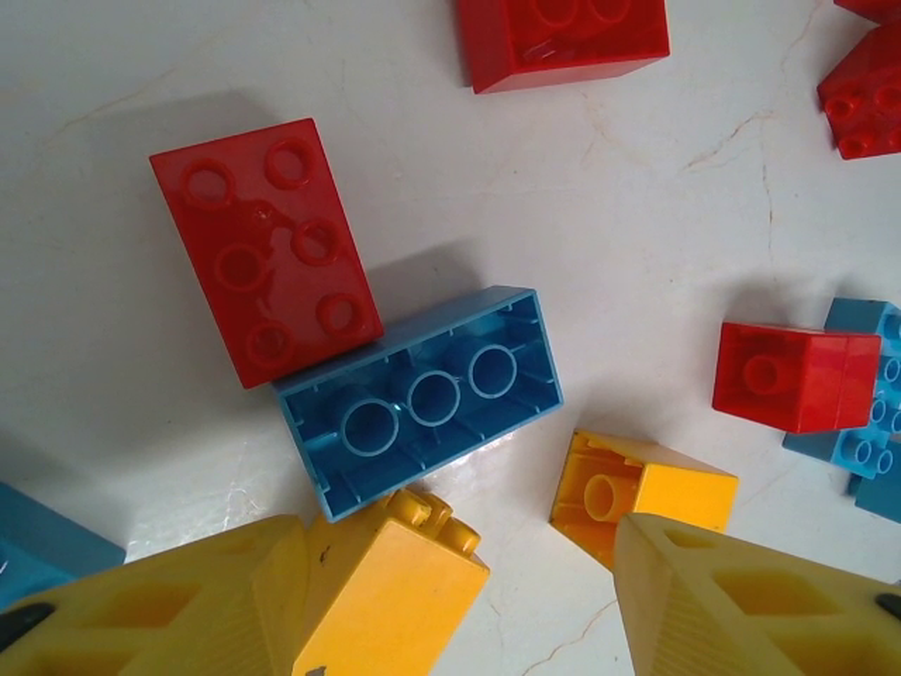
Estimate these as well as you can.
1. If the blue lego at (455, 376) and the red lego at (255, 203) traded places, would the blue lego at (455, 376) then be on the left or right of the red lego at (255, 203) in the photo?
left
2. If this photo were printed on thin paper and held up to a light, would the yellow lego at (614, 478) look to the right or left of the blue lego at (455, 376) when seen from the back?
left
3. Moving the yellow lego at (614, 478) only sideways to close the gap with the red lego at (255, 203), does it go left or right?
left
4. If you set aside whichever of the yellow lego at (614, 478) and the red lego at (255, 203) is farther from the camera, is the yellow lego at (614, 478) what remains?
no
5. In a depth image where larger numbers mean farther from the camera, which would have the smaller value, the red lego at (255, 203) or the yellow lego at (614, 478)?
the red lego
